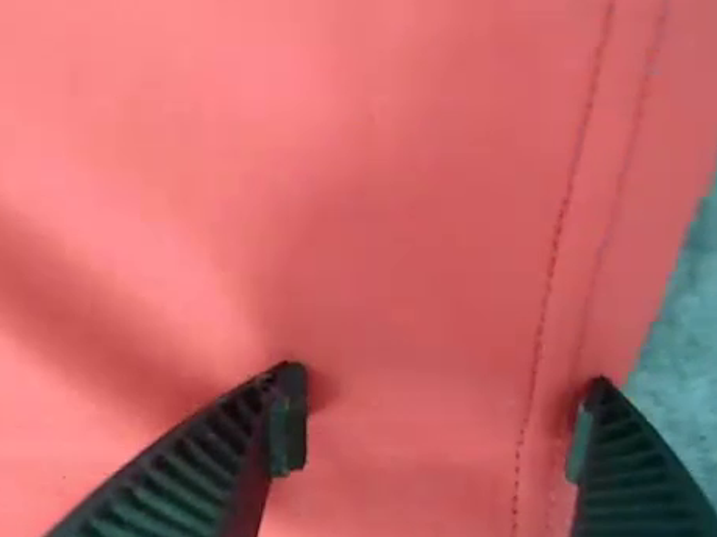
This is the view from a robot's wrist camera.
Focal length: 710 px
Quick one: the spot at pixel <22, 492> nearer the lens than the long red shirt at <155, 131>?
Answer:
No.
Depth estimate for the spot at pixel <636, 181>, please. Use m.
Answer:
0.114
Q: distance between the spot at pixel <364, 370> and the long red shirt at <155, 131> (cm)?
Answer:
5.5
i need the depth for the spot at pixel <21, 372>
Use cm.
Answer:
12.7
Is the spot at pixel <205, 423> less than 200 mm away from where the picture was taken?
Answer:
Yes.
